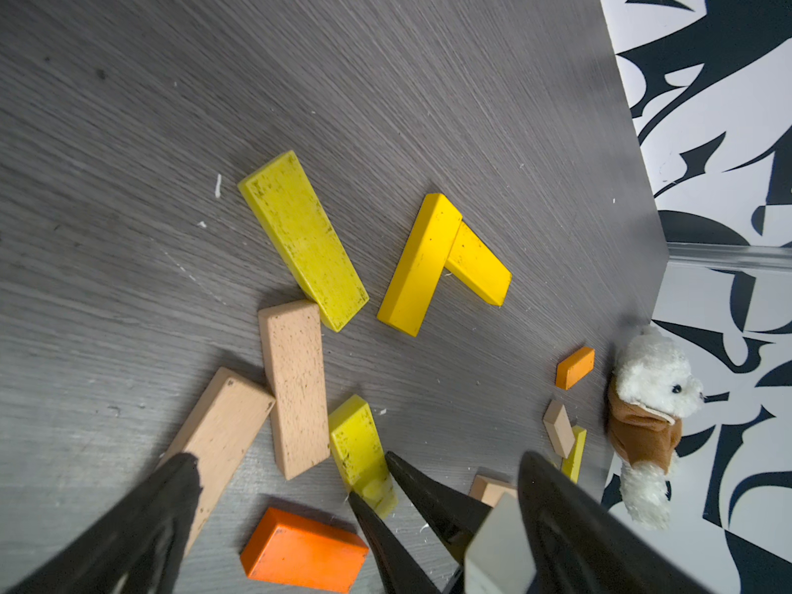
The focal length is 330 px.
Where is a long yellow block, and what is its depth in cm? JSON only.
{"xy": [279, 194], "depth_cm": 15.6}
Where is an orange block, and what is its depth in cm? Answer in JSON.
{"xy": [299, 551], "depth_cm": 19.2}
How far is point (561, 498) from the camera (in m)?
0.075
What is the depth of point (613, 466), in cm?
70.2
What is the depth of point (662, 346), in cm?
51.2
